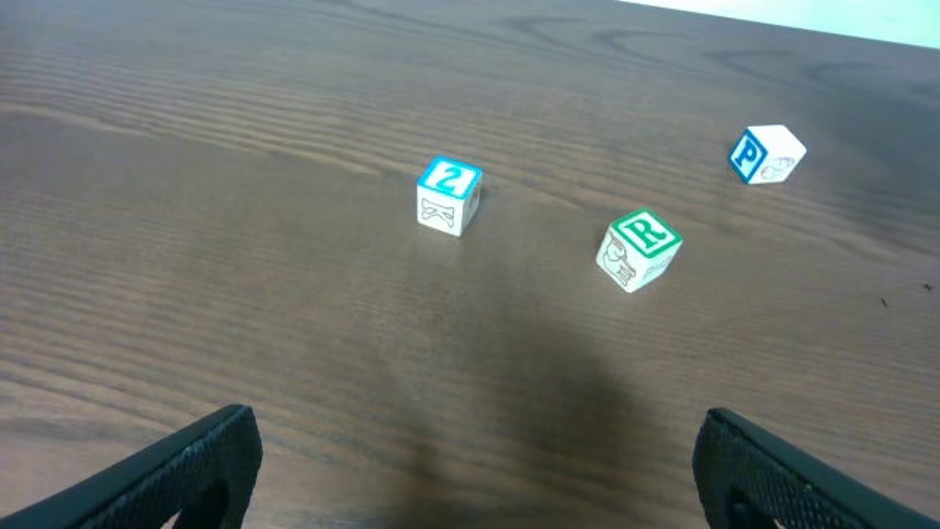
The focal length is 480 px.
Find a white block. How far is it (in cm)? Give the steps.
Position in the image: (451, 178)
Endpoints: (435, 228), (459, 162)
Size in pixels = √((459 − 435)² + (228 − 162)²) = 70 px
Physical size ≈ 4.1 cm
Depth = focal length × physical size ÷ size in pixels = 480 × 4.1 ÷ 70 = 28.1 cm
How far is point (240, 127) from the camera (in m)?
0.332
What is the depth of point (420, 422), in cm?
21.2
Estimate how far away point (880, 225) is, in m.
0.321
